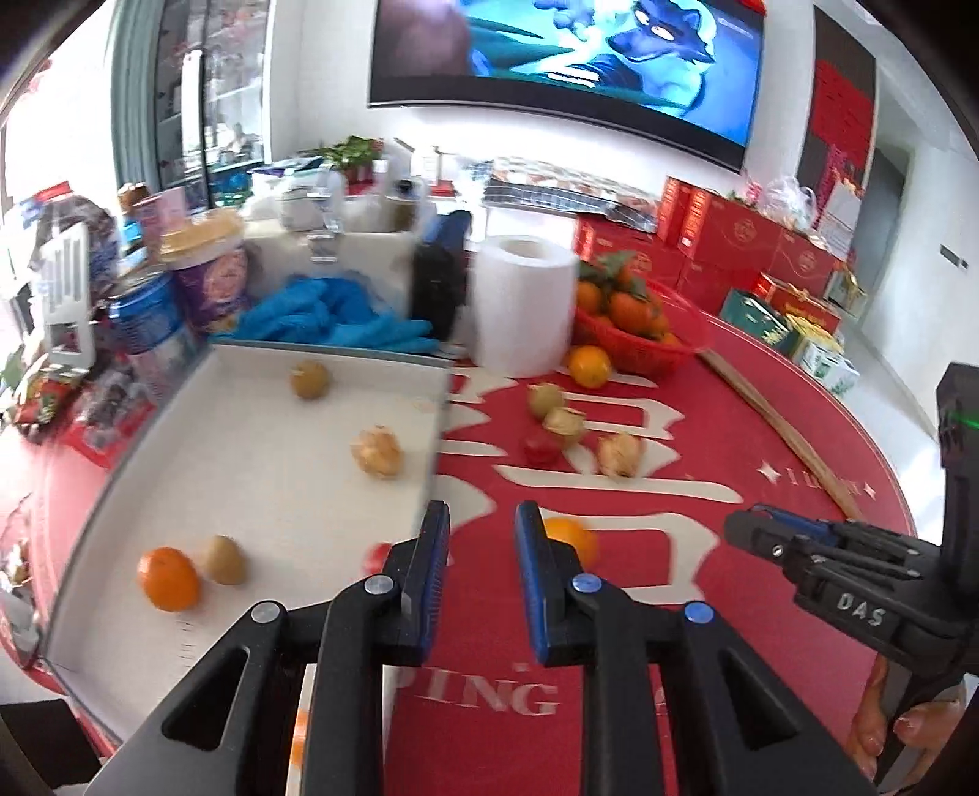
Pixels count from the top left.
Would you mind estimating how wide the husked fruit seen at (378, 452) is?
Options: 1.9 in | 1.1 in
1.1 in
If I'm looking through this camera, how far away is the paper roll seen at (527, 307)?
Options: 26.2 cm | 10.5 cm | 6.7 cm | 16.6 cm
26.2 cm
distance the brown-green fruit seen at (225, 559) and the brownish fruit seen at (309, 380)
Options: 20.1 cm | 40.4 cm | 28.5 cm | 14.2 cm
14.2 cm
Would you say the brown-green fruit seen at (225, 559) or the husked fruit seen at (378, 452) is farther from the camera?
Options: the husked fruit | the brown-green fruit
the husked fruit
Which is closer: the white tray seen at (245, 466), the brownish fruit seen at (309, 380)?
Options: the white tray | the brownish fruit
the white tray
